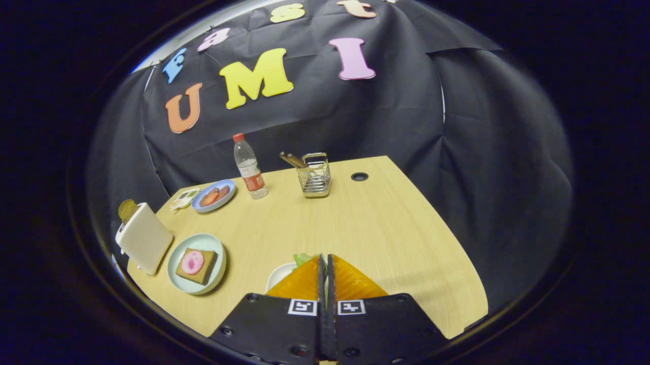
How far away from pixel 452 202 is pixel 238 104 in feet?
4.102

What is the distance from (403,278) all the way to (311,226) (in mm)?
234

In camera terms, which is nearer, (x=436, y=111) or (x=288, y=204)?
(x=288, y=204)

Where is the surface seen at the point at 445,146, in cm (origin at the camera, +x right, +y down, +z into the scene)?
(60.2, -23.3, 67.5)

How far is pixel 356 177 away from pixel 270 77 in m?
0.670

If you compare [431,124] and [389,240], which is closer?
[389,240]

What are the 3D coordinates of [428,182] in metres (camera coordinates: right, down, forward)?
(0.566, -0.022, 0.814)

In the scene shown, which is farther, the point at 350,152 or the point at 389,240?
the point at 350,152

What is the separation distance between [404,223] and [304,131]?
62.4 centimetres

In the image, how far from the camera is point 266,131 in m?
0.705

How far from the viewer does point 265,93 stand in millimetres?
611

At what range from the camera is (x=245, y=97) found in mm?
611

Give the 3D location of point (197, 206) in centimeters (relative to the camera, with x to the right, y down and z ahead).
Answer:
(-52.2, 9.3, 47.9)

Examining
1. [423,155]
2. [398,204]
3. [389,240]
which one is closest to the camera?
[389,240]

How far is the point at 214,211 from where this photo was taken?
45.9 centimetres

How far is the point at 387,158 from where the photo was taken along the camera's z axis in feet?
2.013

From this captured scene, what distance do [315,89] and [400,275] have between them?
79.9 centimetres

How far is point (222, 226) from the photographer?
387mm

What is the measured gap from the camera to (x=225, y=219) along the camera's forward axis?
41.6cm

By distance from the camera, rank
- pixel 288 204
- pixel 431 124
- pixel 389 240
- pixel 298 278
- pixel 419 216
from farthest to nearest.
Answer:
pixel 431 124, pixel 288 204, pixel 419 216, pixel 389 240, pixel 298 278

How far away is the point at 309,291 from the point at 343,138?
753mm

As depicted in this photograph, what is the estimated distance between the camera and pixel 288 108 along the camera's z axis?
65.9 centimetres

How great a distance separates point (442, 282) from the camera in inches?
6.45
